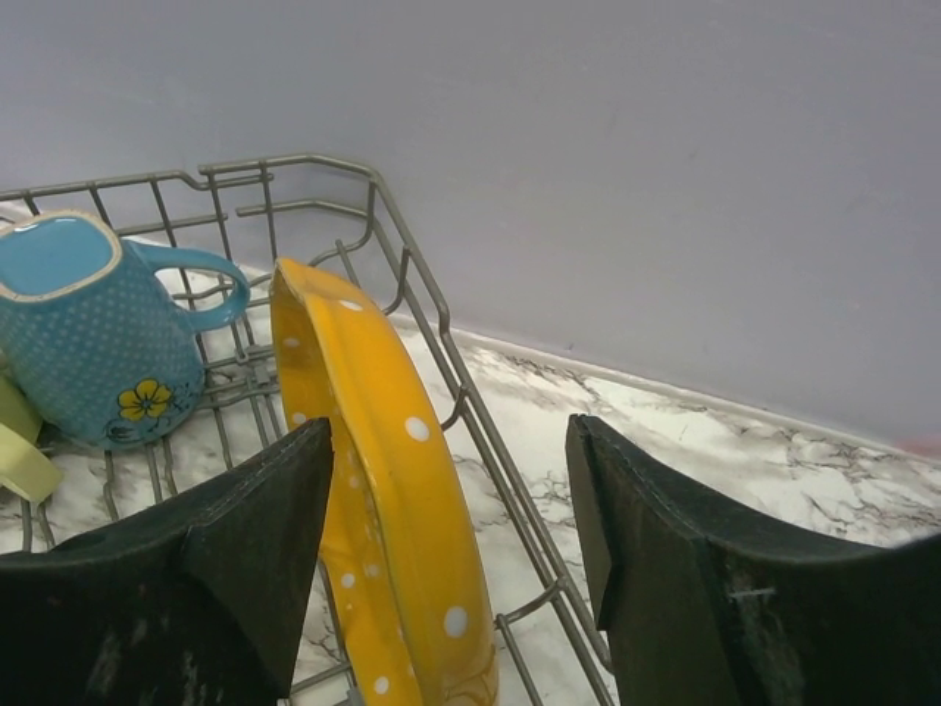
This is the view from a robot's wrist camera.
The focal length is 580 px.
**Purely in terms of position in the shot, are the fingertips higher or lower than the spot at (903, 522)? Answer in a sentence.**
In the shot, the fingertips appear higher than the spot at (903, 522).

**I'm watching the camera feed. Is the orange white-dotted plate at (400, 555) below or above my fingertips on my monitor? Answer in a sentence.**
The orange white-dotted plate at (400, 555) appears below the fingertips in the photo.

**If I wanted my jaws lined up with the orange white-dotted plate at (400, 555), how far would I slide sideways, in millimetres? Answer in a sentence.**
In the left-right direction, the orange white-dotted plate at (400, 555) is displaced from the claw by 11 mm to the left.

